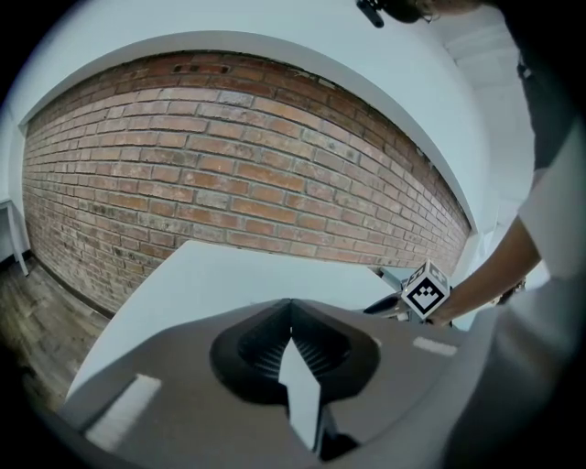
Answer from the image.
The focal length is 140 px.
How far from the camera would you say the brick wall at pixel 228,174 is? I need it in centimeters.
40.1 cm

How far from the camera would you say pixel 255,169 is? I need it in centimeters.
41.5 cm

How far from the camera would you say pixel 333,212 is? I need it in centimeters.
52.9 cm

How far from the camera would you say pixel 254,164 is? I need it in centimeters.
41.1 cm

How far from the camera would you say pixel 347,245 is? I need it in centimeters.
59.5 cm

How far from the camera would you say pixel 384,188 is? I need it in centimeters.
54.9 cm

